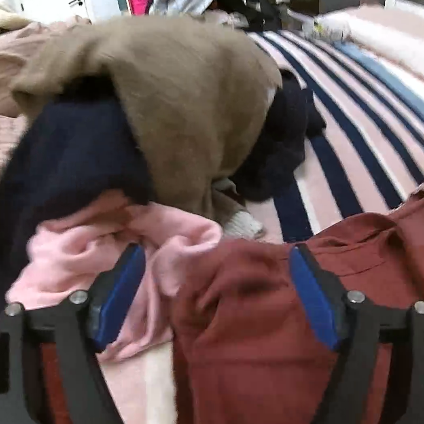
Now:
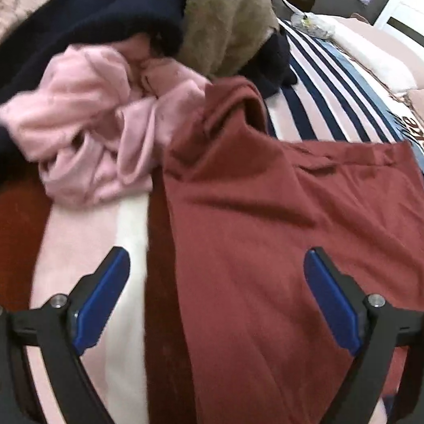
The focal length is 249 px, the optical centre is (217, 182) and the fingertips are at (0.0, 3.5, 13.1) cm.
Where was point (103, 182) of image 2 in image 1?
[121, 345]
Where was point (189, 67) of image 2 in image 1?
[174, 207]
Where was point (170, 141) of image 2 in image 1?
[176, 296]
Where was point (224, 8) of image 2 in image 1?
[187, 118]
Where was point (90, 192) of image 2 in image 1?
[113, 354]
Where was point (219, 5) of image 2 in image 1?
[179, 118]
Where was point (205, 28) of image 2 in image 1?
[175, 153]
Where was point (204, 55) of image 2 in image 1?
[190, 180]
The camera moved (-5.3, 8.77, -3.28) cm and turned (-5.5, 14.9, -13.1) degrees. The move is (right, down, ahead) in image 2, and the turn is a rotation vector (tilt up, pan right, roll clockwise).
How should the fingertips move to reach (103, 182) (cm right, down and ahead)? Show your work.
Same point in image 1: (121, 345)
Lens distortion: too large to triangulate
Estimated depth ≈ 16.7 cm
Right of the camera ≈ -8.3 cm
Down from the camera ≈ 0.0 cm
From the fingertips = (right, down, depth) − fingertips = (-8.3, 0.0, 16.7) − (0.0, 3.5, 13.1) = (-8.3, -3.5, 3.6) cm
Between the fingers? no
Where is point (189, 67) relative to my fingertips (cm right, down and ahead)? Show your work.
Same point in image 1: (174, 207)
Lens distortion: too large to triangulate
Estimated depth ≈ 20.7 cm
Right of the camera ≈ -2.5 cm
Down from the camera ≈ -10.4 cm
From the fingertips = (right, down, depth) − fingertips = (-2.5, -10.4, 20.7) − (0.0, 3.5, 13.1) = (-2.5, -13.9, 7.6) cm
Between the fingers? no
